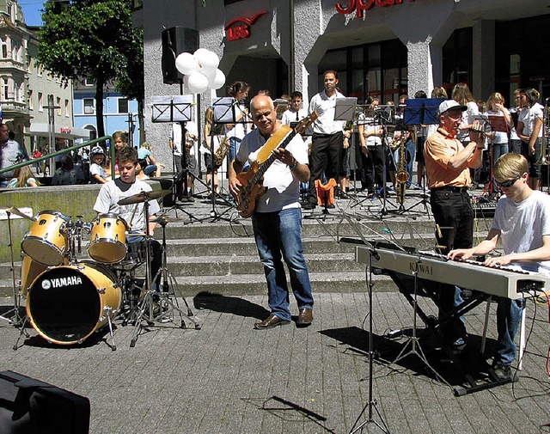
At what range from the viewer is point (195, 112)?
62.8ft

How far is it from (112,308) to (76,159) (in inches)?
572

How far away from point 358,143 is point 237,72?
7.88 m

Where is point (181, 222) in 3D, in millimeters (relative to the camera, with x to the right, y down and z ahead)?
(-1355, 75, 9984)

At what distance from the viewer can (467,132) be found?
35.4 feet

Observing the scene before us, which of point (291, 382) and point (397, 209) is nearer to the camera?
point (291, 382)

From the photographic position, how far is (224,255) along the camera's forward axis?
9039 mm

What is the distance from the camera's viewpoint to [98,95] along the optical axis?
3706 cm

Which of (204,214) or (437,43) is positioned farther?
(437,43)

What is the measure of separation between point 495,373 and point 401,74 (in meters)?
15.6

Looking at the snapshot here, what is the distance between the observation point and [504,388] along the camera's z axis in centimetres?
490

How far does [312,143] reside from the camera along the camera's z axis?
11.3 metres

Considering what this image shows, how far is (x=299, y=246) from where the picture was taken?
21.5 ft

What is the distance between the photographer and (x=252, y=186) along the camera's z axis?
639cm

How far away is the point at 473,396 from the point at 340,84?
57.5 feet

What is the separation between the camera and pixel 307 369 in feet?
17.8

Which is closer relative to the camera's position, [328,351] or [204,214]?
[328,351]

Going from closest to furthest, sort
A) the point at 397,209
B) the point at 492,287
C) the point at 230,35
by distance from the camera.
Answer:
1. the point at 492,287
2. the point at 397,209
3. the point at 230,35

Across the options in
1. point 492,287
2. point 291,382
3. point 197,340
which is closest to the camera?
point 492,287

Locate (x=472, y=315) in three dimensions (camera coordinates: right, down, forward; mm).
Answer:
(1993, 999, 6941)

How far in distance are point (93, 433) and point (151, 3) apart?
19464 millimetres

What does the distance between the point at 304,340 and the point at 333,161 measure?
544 centimetres

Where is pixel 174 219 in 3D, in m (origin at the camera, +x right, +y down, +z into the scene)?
(-1.31, 0.03, 8.95)
